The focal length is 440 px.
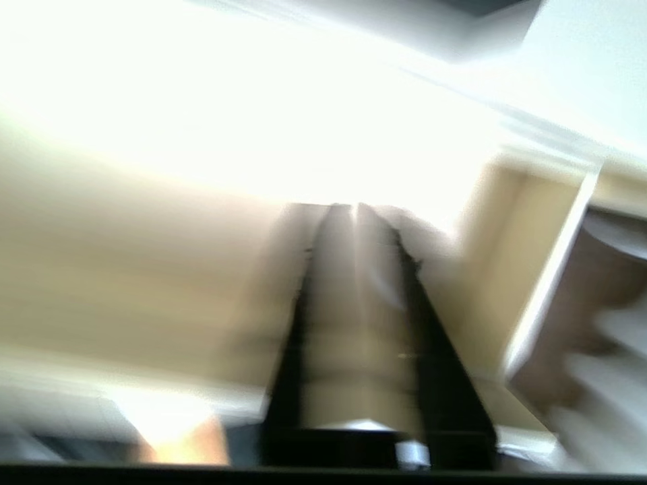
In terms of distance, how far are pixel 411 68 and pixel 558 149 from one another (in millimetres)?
106

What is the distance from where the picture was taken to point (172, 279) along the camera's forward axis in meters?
0.326

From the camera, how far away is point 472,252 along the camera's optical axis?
1.264 ft

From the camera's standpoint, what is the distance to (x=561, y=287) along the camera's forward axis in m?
0.851

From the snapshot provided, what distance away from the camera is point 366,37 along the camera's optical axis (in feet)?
0.715

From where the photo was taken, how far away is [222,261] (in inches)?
12.99

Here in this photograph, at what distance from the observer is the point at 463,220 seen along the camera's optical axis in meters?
0.377

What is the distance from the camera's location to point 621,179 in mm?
287

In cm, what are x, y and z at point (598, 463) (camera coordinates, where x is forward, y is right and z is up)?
(76.7, 48.6, -39.1)

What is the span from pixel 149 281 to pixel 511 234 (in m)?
0.297

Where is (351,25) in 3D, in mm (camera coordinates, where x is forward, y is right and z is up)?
(215, 14, 108)

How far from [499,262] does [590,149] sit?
0.136 metres

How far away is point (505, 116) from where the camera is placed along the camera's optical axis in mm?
243

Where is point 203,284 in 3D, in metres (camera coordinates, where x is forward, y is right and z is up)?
(0.330, -0.092, -0.032)

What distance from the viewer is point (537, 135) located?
252mm
